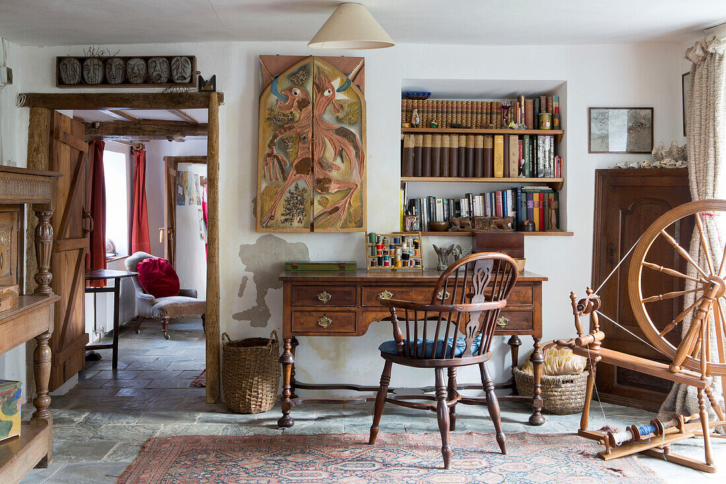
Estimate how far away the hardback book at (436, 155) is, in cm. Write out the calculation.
Endpoints: (436, 134), (435, 177)
True size ≈ 31.1 cm
Size in pixels = √((436 - 435)² + (177 - 134)²) = 43 px
Focal length ≈ 580 px
Depth = focal length · true size / size in pixels = 580 · 31.1 / 43 = 419.5 cm
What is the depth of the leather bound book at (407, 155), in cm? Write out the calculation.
Endpoints: (408, 133), (406, 176)
True size ≈ 31.1 cm
Size in pixels = √((408 - 406)² + (176 - 133)²) = 43 px
Depth = focal length · true size / size in pixels = 580 · 31.1 / 43 = 419.5 cm
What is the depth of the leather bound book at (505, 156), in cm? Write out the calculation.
Endpoints: (506, 134), (506, 177)
True size ≈ 31.3 cm
Size in pixels = 177 - 134 = 43 px
Depth = focal length · true size / size in pixels = 580 · 31.3 / 43 = 422.2 cm
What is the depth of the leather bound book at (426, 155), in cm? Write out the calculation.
Endpoints: (427, 134), (426, 177)
True size ≈ 31.1 cm
Size in pixels = √((427 - 426)² + (177 - 134)²) = 43 px
Depth = focal length · true size / size in pixels = 580 · 31.1 / 43 = 419.5 cm
